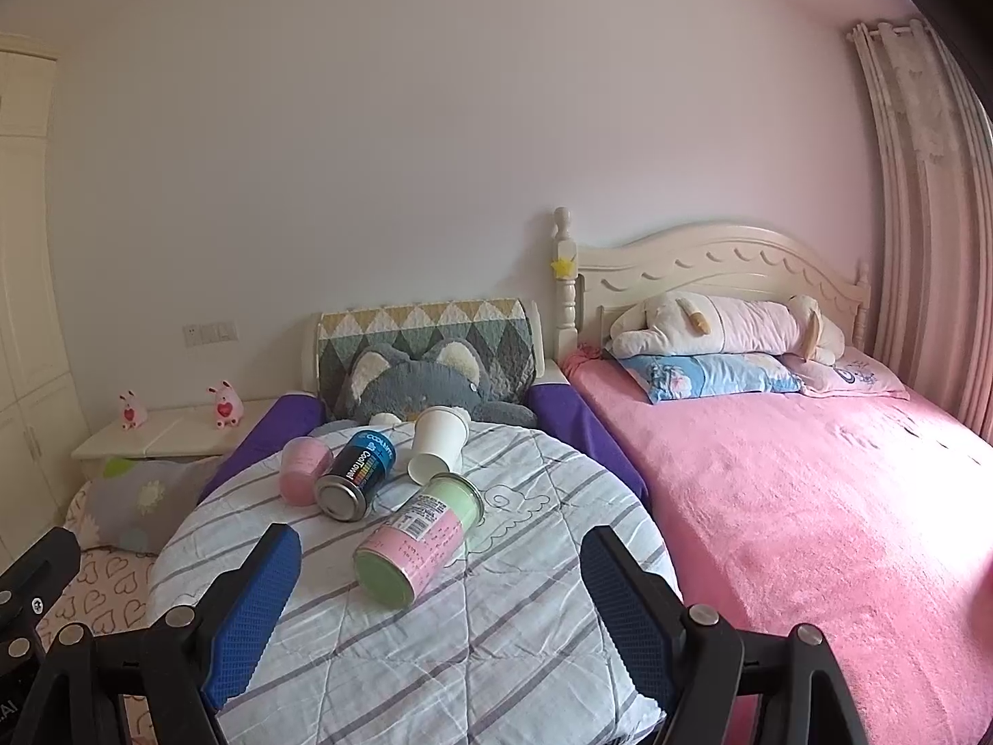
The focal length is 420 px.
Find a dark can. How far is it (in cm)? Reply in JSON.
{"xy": [355, 475], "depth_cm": 44.9}
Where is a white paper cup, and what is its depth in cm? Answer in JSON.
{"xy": [439, 445], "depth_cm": 50.8}
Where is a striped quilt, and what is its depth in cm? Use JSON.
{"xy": [418, 648], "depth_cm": 29.6}
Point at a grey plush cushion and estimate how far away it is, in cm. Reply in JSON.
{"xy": [418, 378], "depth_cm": 112.7}
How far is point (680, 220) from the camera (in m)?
1.220
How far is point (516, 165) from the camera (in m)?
1.178
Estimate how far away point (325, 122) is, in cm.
112.2
